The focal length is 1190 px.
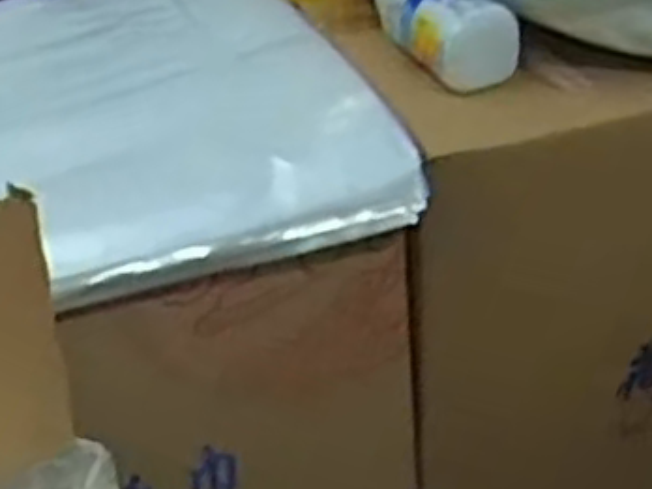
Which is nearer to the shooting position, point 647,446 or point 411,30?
point 411,30

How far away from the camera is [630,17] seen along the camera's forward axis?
63.7cm

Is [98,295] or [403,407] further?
[403,407]

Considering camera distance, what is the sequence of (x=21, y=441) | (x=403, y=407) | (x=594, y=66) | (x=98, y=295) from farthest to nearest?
1. (x=403, y=407)
2. (x=594, y=66)
3. (x=98, y=295)
4. (x=21, y=441)

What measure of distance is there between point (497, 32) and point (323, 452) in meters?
0.27

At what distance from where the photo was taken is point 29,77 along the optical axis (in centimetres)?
71.5

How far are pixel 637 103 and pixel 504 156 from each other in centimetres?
8.2

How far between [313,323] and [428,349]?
0.09 m

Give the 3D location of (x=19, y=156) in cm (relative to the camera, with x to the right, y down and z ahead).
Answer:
(-17.0, -4.9, 65.6)

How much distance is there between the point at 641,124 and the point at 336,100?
16.2cm

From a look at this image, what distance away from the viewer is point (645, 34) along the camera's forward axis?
0.65 metres

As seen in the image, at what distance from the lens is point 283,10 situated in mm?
743

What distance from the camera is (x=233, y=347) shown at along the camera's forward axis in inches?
25.78

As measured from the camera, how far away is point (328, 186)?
61.5 centimetres

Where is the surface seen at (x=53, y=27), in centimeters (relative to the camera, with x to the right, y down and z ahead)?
(-17.8, -14.1, 77.9)

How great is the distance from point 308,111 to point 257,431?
0.19 meters

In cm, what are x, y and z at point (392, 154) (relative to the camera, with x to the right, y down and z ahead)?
(3.4, -4.6, 62.2)

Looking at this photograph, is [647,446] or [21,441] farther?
[647,446]

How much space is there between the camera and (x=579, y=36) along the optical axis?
0.66 m

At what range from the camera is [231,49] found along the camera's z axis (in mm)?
708

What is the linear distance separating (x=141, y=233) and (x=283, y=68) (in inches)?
5.66

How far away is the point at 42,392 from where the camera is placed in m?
0.50

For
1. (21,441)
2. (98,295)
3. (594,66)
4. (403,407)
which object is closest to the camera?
(21,441)
